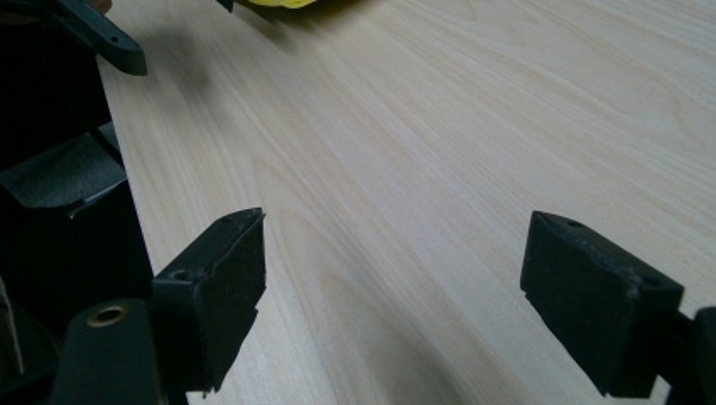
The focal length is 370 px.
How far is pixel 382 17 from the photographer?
0.26 metres

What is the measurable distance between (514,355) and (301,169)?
129 millimetres

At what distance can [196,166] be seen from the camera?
21.2 centimetres

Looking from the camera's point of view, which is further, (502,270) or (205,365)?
(502,270)

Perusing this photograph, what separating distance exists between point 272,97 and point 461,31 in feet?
0.42

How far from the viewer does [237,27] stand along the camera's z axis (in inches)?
11.46

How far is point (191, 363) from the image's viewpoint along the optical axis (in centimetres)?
6.7

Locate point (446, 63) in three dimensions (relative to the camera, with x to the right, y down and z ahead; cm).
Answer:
(5.3, -8.3, 21.8)

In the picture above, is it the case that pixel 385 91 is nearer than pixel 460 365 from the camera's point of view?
No

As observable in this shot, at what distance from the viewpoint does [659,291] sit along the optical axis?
0.202ft

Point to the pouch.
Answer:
(282, 2)

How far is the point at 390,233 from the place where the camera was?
0.536ft

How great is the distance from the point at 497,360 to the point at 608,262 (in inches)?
2.87

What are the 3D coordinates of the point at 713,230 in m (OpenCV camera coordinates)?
(0.133, 0.011, 0.137)

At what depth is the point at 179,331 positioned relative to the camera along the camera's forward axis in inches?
2.56

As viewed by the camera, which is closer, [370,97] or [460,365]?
[460,365]

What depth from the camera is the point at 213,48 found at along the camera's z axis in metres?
0.28

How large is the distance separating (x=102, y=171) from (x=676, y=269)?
145.2 centimetres
